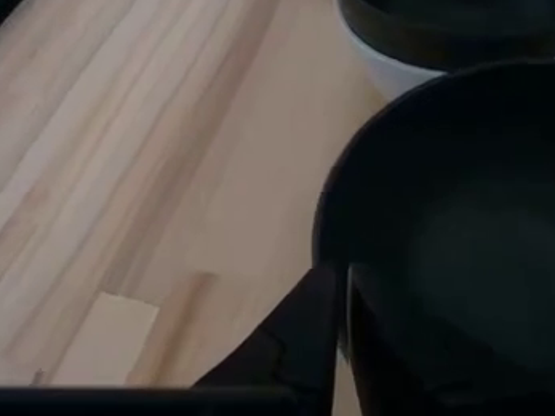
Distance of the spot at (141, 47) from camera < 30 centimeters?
No.
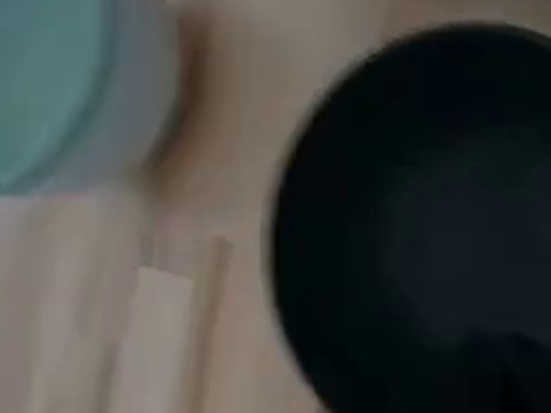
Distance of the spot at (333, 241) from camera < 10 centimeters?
No.
